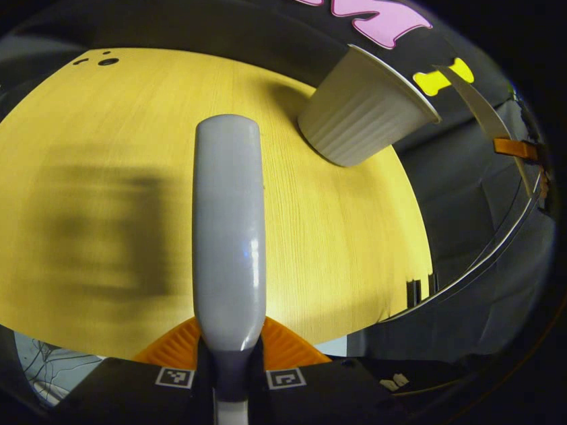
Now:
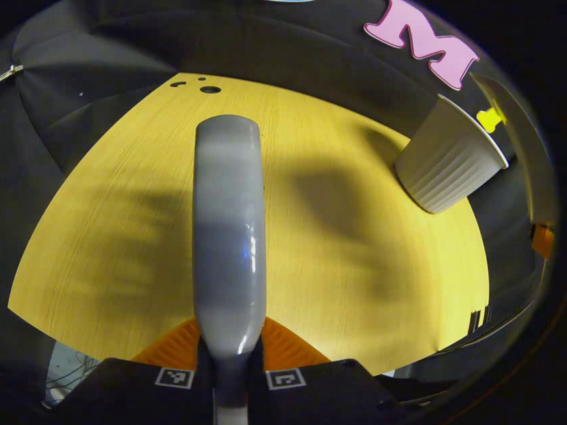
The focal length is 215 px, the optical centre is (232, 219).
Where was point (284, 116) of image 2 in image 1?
[172, 79]
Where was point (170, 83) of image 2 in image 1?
[73, 62]
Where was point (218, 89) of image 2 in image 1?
[117, 60]
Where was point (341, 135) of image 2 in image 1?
[236, 92]
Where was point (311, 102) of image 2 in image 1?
[214, 63]
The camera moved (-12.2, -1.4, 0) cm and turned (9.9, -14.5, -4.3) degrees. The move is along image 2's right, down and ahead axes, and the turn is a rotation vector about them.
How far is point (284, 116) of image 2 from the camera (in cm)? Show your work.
In image 1: (172, 79)
Lens distortion: too large to triangulate
Depth by eye ≈ 42.1 cm
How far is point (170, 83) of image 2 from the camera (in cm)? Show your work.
In image 1: (73, 62)
Lens distortion: too large to triangulate
Depth by eye ≈ 46.4 cm
